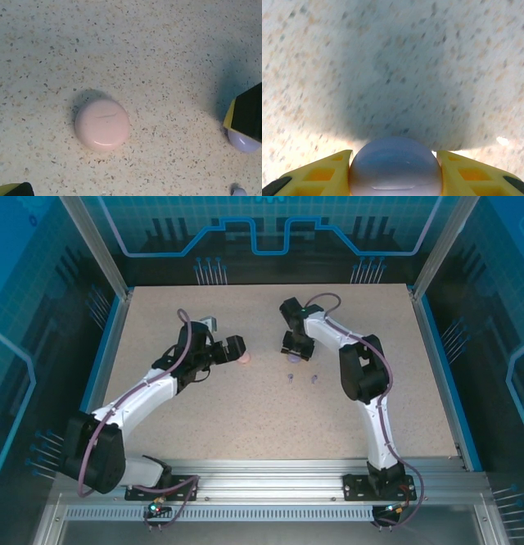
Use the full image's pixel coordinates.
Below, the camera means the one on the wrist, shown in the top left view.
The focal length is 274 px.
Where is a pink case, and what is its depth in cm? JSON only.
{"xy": [102, 125], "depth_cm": 23.8}
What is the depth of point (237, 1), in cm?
43.0
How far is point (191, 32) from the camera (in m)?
0.36
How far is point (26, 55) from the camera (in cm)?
24.3
